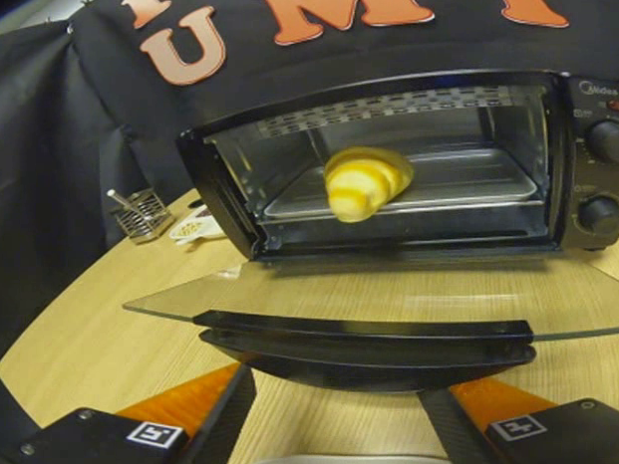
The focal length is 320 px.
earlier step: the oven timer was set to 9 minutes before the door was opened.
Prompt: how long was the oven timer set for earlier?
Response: 9 minutes

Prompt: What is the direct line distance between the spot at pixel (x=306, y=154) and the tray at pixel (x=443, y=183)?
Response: 8.8 in

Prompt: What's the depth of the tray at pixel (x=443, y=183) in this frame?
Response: 10.5 in

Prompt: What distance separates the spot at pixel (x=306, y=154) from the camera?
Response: 17.3 in

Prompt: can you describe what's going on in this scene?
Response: a small black toaster oven sits open on a wooden table, with a yellow croissant-like item at its opening. two orange and black gripper fingers reach in from the bottom of the view. behind the oven there's a dark backdrop with big orange letters, and a small wire rack stands off to the left.

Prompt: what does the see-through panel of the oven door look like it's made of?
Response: clear glass

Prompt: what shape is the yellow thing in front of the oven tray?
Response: it's a plump, curved shape with rounded ridges, a bit like a croissant.

